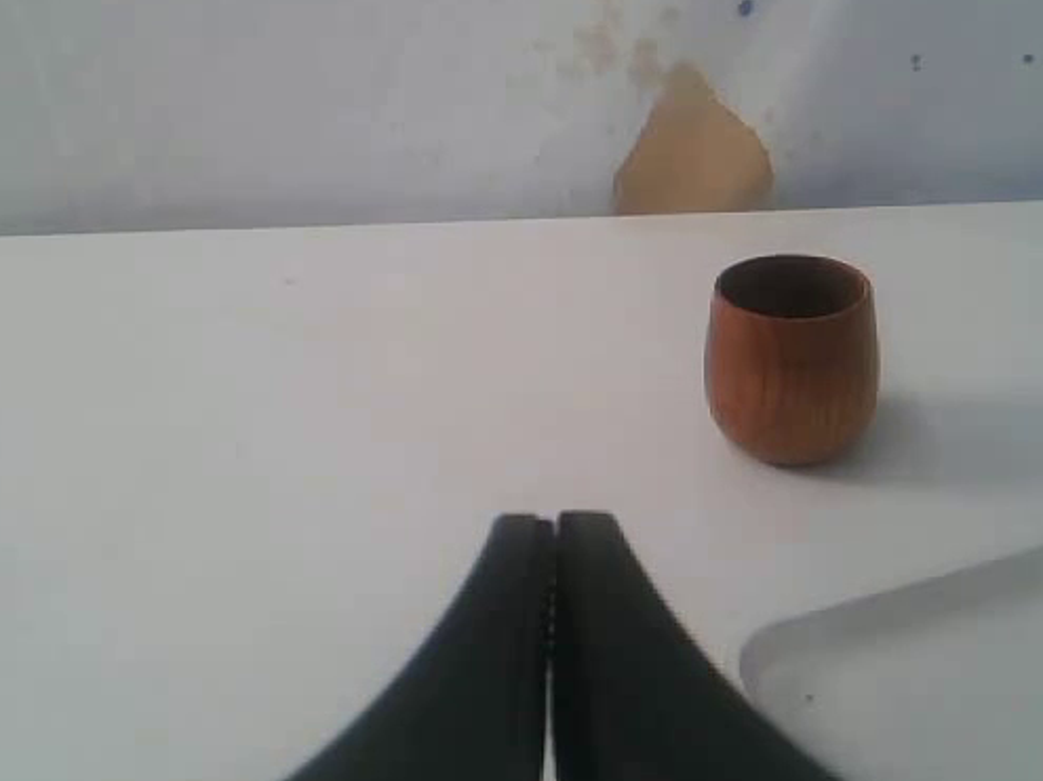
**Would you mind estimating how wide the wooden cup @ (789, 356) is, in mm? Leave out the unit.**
69

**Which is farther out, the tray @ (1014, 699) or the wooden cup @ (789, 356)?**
wooden cup

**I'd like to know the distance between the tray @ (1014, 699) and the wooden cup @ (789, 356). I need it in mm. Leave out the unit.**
140

